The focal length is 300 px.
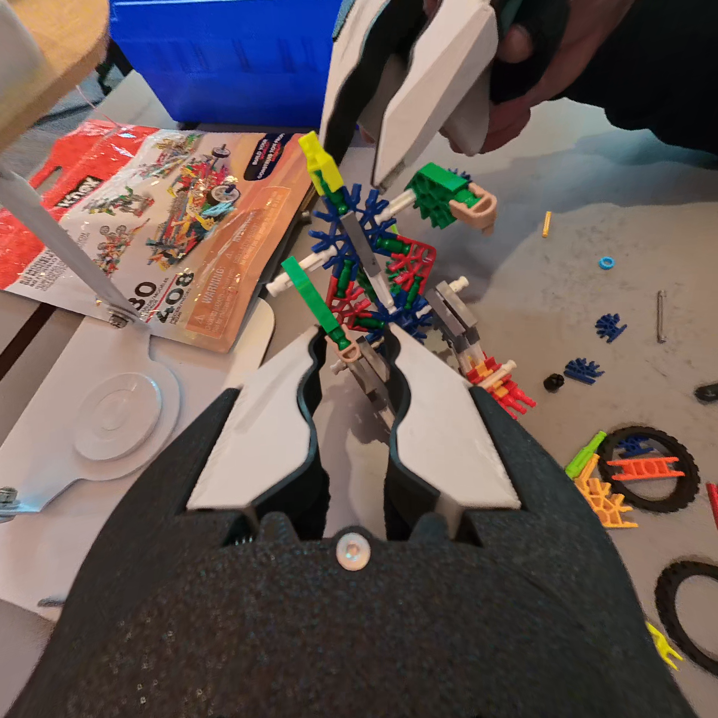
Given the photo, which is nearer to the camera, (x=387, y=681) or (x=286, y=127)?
(x=387, y=681)

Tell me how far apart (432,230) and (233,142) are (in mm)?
232

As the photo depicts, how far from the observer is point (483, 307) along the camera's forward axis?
224 millimetres

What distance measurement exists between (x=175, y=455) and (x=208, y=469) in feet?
0.034

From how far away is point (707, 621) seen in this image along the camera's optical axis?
0.470 ft

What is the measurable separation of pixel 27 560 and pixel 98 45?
27.4cm

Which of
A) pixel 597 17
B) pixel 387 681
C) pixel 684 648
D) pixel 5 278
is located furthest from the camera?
pixel 5 278

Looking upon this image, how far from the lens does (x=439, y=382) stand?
9.6cm

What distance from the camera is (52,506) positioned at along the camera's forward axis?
0.196m

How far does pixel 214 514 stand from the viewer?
0.200 feet

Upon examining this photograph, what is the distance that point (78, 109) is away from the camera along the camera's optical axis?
1.944m

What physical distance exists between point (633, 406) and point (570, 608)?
0.635ft

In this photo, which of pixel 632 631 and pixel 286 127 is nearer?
pixel 632 631

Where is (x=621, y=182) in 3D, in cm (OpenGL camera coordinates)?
(22.3, 15.0, -25.6)

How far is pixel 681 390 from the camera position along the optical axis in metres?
0.185

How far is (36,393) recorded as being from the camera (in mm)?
232

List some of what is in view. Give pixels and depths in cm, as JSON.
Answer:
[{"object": "printed parts bag", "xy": [175, 233], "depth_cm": 28.6}, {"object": "blue bin", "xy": [233, 58], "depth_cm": 28.8}]

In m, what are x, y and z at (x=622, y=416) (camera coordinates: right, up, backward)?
(0.160, -0.035, -0.184)
